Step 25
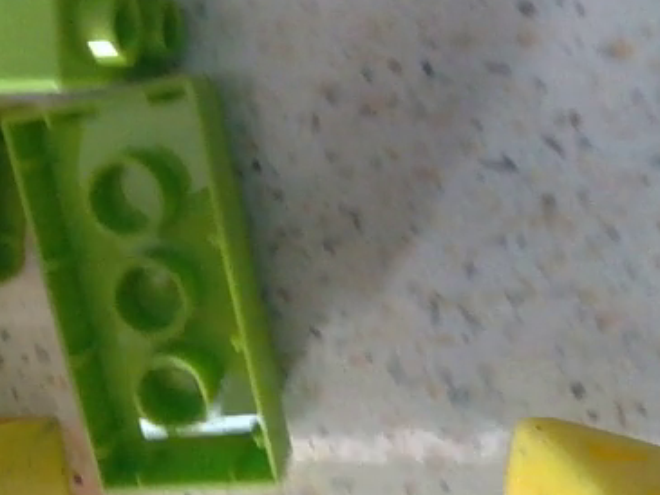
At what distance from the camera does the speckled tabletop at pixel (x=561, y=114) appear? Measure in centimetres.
10.4 centimeters.
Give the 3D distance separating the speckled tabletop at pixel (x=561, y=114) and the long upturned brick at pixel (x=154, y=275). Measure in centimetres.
6.6 centimeters.
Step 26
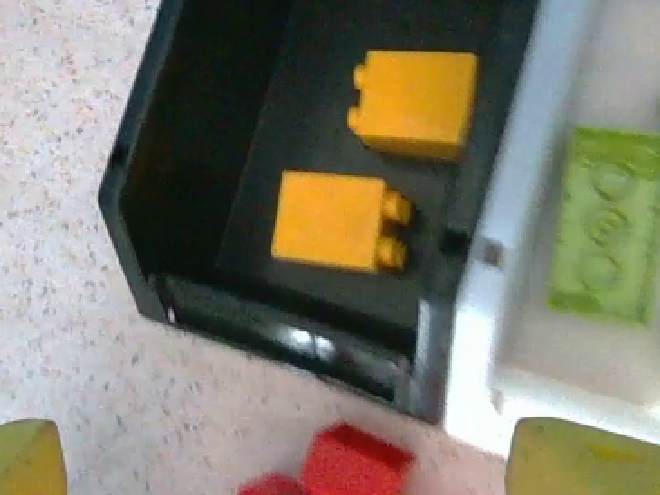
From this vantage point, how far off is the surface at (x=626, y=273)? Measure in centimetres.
24.1 centimeters.
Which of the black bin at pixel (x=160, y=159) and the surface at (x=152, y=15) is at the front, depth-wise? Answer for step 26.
The black bin at pixel (x=160, y=159).
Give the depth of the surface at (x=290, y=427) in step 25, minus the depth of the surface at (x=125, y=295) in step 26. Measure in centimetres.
-18.8 centimeters.
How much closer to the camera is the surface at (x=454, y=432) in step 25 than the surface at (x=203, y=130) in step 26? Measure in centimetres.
14.1 centimeters.
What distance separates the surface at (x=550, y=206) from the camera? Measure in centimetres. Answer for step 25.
10.8 centimeters.
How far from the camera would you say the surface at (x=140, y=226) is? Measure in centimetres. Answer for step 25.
10.8 centimeters.
